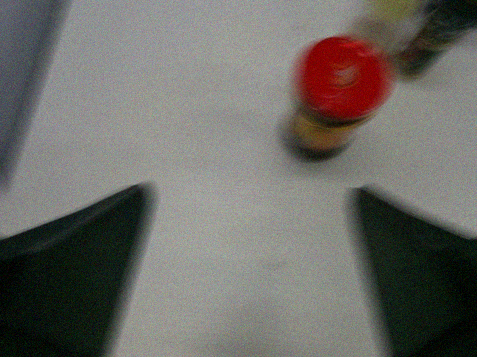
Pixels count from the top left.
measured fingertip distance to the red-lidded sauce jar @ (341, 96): 12 centimetres
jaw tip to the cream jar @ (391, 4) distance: 25 centimetres
